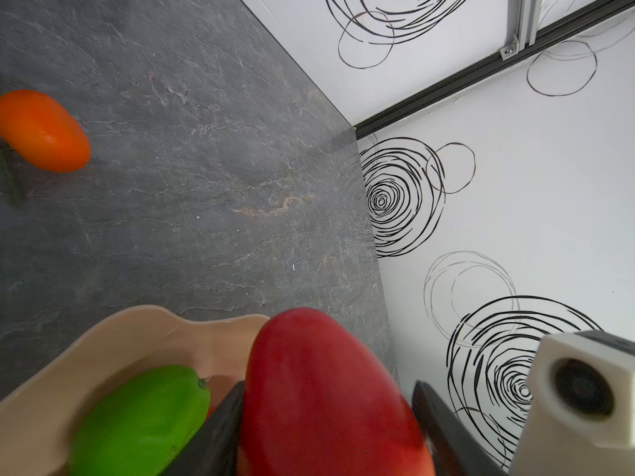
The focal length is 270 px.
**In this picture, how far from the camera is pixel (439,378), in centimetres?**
59.6

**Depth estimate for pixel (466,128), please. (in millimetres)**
644

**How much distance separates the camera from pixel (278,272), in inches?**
13.5

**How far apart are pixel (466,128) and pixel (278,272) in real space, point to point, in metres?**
0.598

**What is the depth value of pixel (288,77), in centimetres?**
49.1

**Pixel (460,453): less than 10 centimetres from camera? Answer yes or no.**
Yes.

